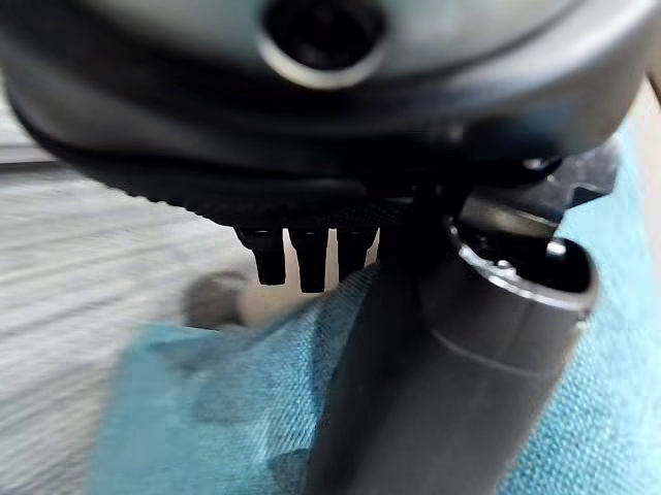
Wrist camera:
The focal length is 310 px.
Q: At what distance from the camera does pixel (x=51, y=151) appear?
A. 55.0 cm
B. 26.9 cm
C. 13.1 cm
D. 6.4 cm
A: D
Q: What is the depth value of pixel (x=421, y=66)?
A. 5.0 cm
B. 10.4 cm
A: A
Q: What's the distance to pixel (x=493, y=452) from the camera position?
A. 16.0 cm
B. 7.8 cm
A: B
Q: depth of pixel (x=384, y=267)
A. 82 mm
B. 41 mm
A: A
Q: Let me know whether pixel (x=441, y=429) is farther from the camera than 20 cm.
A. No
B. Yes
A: A
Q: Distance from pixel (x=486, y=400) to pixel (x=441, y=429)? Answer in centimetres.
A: 1.3 cm.
